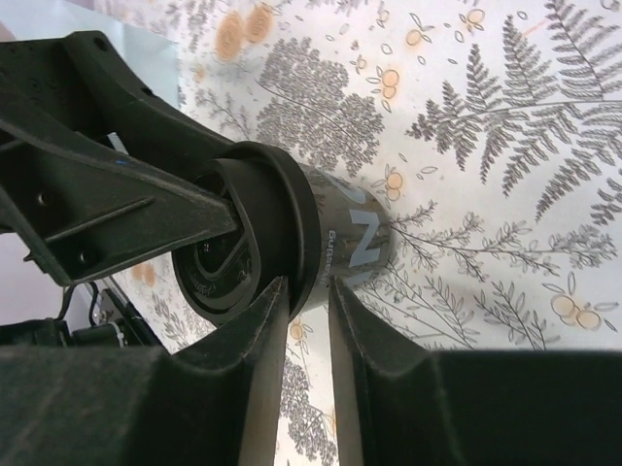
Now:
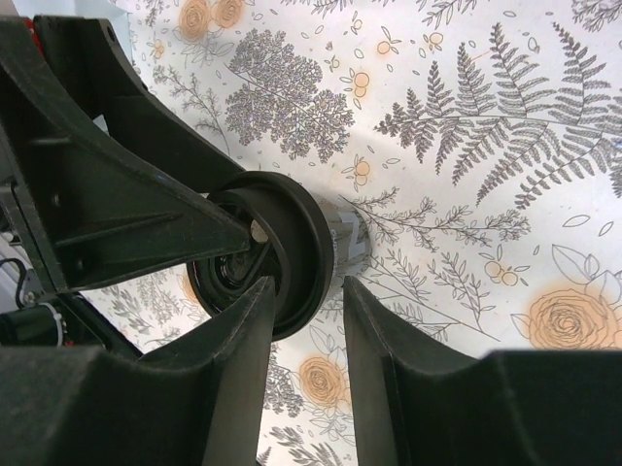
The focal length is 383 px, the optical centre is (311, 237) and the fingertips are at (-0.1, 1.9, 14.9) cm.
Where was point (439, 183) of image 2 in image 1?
[486, 195]
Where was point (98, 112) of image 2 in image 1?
[109, 129]
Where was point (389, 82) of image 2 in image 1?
[421, 76]
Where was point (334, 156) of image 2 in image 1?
[363, 169]
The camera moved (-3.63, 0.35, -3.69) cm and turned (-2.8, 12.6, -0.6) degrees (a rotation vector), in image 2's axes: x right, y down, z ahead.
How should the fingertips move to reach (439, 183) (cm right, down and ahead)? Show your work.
In image 1: (486, 195)
Lens distortion: small
Corrected for the turn = (486, 195) rotated by (2.8, -12.6, 0.6) degrees = (393, 181)
Parallax in x = 393 - 439 = -46 px
Pixels from centre = 393 - 311 = 82 px
Depth = (focal length × move right - pixels from centre × move ahead) / parallax = (383 × (-3.63) - 82 × (-3.69)) / (-46) = (-1390.29 - (-302.58)) / (-46) = -1087.71 / (-46) = 23.6 cm
Right of the camera = (x - centre x) × depth / focal length = (439 - 311) × 23.6 / 383 = 7.9 cm
Down from the camera = (y - centre y) × depth / focal length = (183 - 237) × 23.6 / 383 = -3.3 cm
Offset = (right, down, depth) - fingertips = (7.9, -3.3, 23.6) - (-0.1, 1.9, 14.9) = (8.0, -5.2, 8.7) cm
If I closed now, would that point be between the fingertips? no
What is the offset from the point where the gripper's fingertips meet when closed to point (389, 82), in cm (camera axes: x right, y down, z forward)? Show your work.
In image 1: (421, 76)
Lens distortion: small
Corrected for the turn = (421, 76) rotated by (2.8, -12.6, 0.6) degrees = (337, 61)
Parallax in x = 337 - 389 = -52 px
Pixels from centre = 337 - 311 = 26 px
Depth = (focal length × move right - pixels from centre × move ahead) / parallax = (383 × (-3.63) - 26 × (-3.69)) / (-52) = (-1390.29 - (-95.94)) / (-52) = -1294.35 / (-52) = 24.9 cm
Right of the camera = (x - centre x) × depth / focal length = (389 - 311) × 24.9 / 383 = 5.1 cm
Down from the camera = (y - centre y) × depth / focal length = (82 - 237) × 24.9 / 383 = -10.1 cm
Offset = (right, down, depth) - fingertips = (5.1, -10.1, 24.9) - (-0.1, 1.9, 14.9) = (5.2, -12.0, 10.0) cm
If I closed now, would that point be between the fingertips? no
